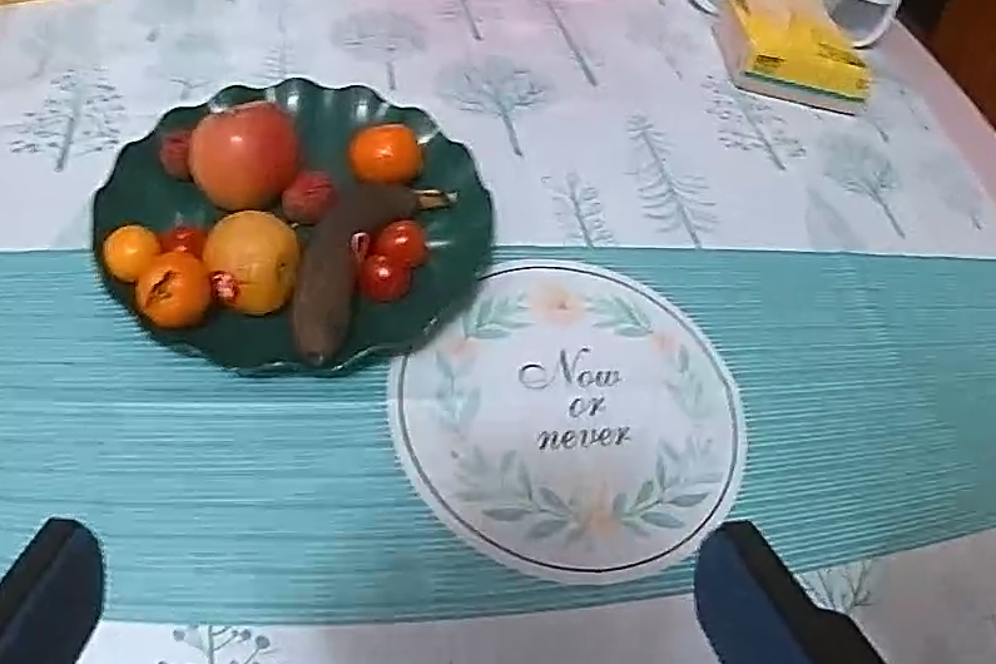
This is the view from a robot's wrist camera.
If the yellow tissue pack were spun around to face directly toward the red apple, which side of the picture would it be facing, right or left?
Left
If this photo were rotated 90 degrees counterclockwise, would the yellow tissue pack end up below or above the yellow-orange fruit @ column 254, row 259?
Above
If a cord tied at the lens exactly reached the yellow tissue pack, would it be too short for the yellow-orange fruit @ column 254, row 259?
No
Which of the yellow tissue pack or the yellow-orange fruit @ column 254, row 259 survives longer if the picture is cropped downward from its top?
The yellow-orange fruit
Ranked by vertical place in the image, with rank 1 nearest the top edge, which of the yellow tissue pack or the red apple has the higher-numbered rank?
The red apple
